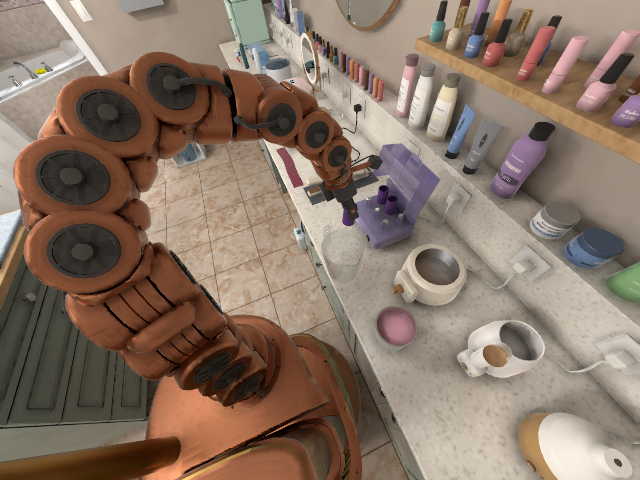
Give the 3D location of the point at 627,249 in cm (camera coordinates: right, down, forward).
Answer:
(64.1, 2.0, 51.0)

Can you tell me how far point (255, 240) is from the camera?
1.939m

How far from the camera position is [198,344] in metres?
0.329

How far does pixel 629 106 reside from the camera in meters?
0.332

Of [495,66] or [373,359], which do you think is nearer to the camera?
[495,66]

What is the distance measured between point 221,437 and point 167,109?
60.7 cm

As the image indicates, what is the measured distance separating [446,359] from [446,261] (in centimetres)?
26.5

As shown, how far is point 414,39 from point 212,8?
212.3 centimetres

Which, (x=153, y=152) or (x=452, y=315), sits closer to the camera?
(x=153, y=152)

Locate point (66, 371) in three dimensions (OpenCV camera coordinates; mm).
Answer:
(-987, 512, 951)

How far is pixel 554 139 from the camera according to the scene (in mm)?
559

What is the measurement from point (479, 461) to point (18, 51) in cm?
659.8

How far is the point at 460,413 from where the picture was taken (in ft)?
1.841

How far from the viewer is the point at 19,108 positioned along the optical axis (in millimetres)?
2903

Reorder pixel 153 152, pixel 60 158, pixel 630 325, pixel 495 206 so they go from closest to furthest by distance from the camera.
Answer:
pixel 60 158 < pixel 153 152 < pixel 630 325 < pixel 495 206

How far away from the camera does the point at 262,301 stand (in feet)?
5.380

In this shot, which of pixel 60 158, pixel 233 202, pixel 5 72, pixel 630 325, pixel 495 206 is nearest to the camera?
pixel 60 158

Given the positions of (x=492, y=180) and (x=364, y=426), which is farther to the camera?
(x=364, y=426)

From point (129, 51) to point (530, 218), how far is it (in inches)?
117.28

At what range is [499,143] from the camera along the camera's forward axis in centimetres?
68.4

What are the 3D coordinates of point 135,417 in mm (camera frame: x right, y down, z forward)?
(-887, 853, 1174)

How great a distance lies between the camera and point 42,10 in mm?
3439

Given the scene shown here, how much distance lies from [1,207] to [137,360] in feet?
9.498
